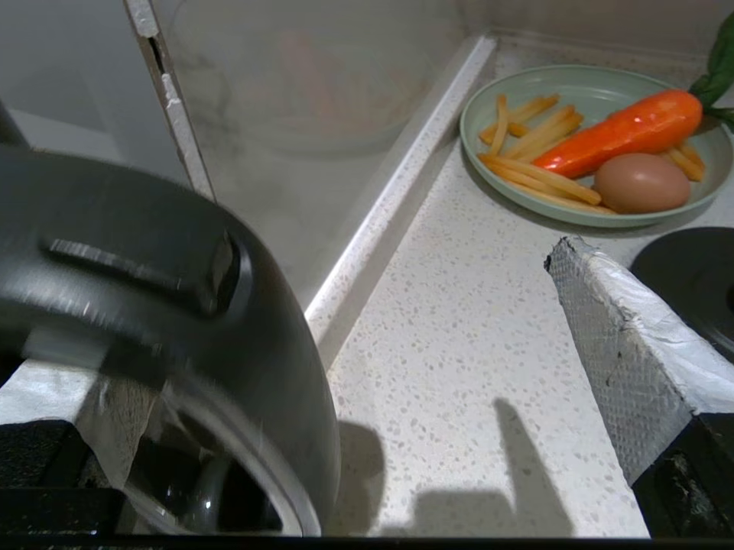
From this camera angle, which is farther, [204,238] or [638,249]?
[638,249]

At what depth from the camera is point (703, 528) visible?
0.251ft

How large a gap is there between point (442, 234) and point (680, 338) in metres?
0.283

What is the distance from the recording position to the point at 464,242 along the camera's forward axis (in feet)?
1.210

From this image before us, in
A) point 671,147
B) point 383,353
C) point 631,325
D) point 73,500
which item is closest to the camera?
point 73,500

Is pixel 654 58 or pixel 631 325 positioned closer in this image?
pixel 631 325

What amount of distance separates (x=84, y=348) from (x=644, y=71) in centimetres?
49.9

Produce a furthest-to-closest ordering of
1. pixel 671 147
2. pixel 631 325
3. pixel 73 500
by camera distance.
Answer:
pixel 671 147 > pixel 631 325 > pixel 73 500

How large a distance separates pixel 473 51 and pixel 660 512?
43.4cm

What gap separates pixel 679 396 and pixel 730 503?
16 millimetres

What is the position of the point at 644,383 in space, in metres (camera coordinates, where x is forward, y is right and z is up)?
(0.092, 0.049, -0.019)

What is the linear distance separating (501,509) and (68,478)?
233 millimetres

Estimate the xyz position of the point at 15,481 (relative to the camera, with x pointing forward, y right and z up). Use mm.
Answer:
(64, -49, -29)

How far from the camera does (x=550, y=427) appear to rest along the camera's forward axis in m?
0.281

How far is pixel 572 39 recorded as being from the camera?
1.459 feet

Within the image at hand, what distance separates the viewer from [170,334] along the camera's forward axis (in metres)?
0.074

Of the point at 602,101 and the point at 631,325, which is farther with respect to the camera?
the point at 602,101

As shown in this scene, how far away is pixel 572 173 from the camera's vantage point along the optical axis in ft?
1.290

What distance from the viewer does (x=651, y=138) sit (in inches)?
15.23

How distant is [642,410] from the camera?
9.2 centimetres

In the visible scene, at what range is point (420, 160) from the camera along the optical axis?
1.187ft

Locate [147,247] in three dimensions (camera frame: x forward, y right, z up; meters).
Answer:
(0.075, -0.035, 0.004)

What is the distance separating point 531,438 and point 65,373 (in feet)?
0.830
